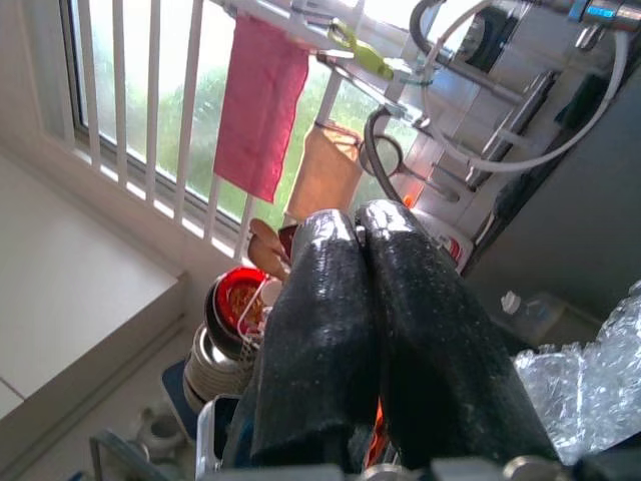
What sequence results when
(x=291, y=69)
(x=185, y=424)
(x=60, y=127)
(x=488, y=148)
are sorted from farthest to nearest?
(x=60, y=127)
(x=185, y=424)
(x=291, y=69)
(x=488, y=148)

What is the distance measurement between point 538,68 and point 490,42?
7.8 centimetres

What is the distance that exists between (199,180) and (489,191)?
668 millimetres

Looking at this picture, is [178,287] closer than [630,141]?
No

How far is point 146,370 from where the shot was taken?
955mm

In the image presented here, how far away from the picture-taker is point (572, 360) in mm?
157

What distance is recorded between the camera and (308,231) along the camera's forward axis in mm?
74

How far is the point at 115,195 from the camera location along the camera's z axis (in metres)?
1.023

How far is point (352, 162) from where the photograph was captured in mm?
764

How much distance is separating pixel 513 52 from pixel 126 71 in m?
0.848

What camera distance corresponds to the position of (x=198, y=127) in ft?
3.022

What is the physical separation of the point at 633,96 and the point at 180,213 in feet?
2.858

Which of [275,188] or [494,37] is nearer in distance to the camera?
[494,37]

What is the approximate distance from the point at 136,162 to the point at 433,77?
30.88 inches

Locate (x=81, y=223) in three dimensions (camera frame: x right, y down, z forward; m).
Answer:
(-0.606, -0.023, 1.011)

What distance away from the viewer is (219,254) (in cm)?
93.8

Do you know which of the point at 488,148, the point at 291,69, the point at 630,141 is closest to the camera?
the point at 630,141

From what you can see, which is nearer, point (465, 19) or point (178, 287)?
point (465, 19)

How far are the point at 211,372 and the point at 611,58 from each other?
32.07 inches

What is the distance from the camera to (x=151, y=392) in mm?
924

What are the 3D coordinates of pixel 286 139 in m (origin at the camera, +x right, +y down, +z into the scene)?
(-0.065, -0.185, 0.793)

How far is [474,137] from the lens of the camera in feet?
1.961

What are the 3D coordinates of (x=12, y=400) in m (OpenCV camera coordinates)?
(-0.552, 0.301, 0.713)
